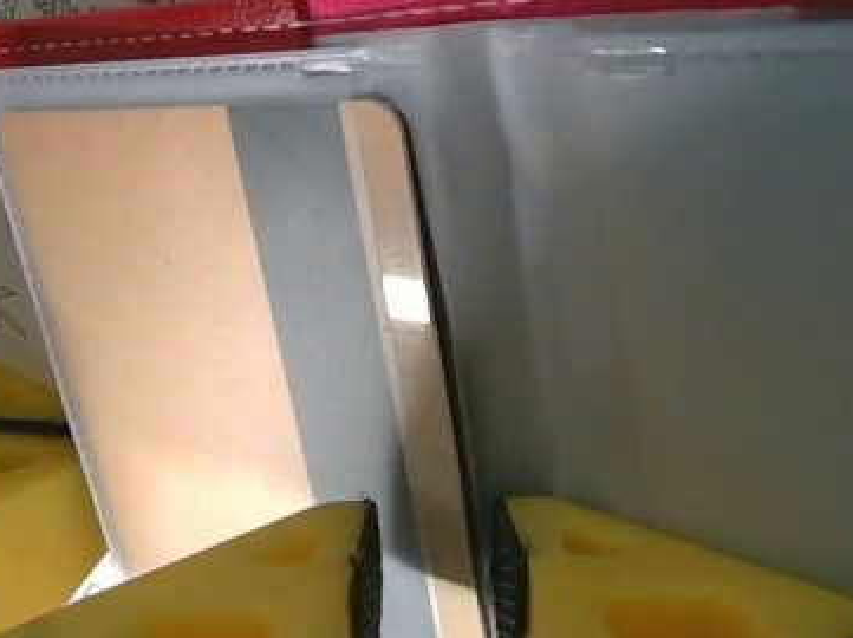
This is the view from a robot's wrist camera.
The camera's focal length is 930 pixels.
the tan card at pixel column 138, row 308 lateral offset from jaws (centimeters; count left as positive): +3.4
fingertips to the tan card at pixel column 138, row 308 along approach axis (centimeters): 1.9
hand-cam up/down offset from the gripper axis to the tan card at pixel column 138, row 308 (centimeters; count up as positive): +1.6
